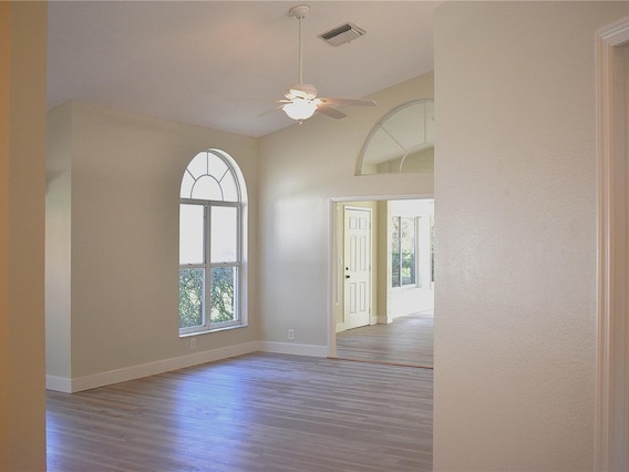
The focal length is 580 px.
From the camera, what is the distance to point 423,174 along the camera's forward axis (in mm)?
7172

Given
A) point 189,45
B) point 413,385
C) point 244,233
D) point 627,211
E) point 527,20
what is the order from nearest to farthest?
point 627,211, point 527,20, point 189,45, point 413,385, point 244,233

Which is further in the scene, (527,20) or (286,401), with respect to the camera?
(286,401)

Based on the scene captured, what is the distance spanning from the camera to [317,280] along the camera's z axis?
25.7 ft

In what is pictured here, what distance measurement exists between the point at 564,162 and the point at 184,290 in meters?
5.99

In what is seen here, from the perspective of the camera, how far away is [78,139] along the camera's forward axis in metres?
5.97

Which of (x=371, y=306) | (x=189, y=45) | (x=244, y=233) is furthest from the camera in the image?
(x=371, y=306)

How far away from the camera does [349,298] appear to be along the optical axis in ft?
33.3

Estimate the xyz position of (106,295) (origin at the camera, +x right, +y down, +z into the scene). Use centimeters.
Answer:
(-220, 63, 624)

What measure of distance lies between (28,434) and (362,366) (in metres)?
5.35

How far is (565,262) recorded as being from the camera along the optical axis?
1.92 m

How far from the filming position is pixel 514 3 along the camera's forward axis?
2174 mm

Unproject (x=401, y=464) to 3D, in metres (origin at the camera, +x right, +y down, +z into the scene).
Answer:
(0.59, 1.54, 3.92)

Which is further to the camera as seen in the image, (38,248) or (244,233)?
(244,233)

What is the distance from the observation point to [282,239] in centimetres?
817

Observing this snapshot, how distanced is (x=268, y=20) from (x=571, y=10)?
339cm

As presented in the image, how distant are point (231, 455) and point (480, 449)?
2368 millimetres

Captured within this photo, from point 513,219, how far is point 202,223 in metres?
5.95

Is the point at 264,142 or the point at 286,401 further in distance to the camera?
the point at 264,142

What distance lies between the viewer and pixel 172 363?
6.99 metres

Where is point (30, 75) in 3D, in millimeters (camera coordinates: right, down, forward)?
(-1060, -598, 2201)

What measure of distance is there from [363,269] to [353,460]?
6.58 metres

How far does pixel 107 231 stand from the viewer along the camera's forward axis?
20.5 feet
